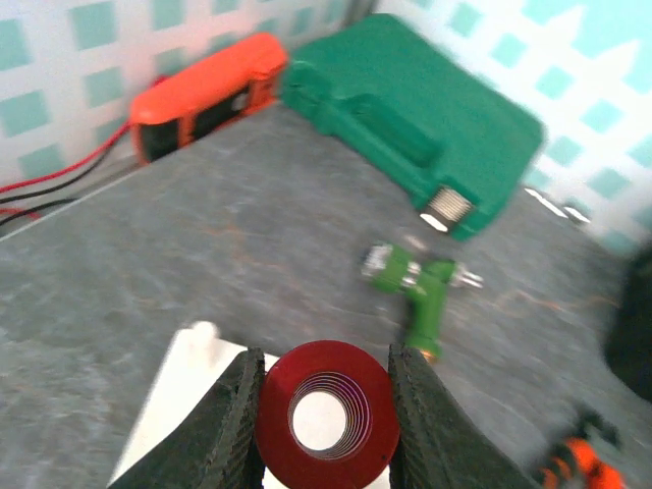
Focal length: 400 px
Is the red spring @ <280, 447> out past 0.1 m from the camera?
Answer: No
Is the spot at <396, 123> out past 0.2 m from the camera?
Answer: Yes
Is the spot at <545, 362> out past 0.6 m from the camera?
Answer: No
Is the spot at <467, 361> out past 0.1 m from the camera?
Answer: Yes
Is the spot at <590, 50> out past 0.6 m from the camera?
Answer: No
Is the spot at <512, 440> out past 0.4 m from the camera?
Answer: No
